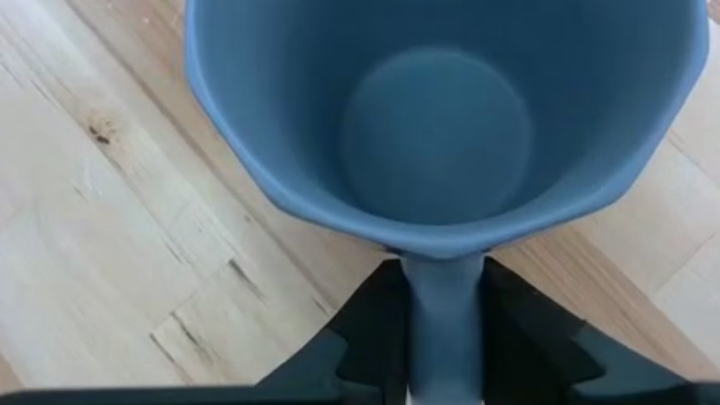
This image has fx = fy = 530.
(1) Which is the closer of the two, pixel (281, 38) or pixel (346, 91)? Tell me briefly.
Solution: Looks like pixel (281, 38).
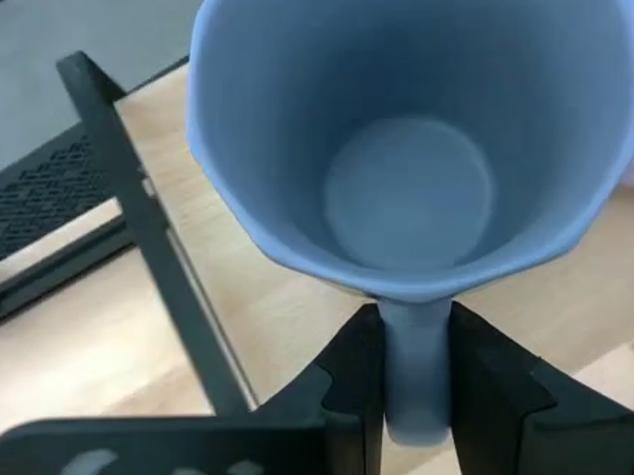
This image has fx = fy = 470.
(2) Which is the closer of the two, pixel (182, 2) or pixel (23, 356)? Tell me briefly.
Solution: Looks like pixel (23, 356).
